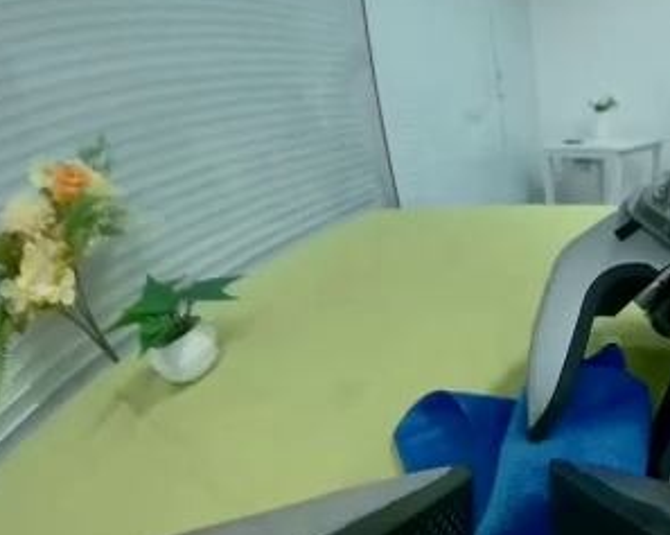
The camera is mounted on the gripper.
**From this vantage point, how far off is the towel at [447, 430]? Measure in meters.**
Roughly 0.168 meters from the viewpoint.

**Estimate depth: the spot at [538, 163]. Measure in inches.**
It's roughly 85.3 inches from the lens.

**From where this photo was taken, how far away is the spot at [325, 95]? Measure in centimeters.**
Around 70.4 centimeters.

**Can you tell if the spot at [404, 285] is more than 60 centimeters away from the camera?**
no

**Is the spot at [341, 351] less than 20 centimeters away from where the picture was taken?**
no

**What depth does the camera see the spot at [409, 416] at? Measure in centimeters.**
The depth is 18.7 centimeters.

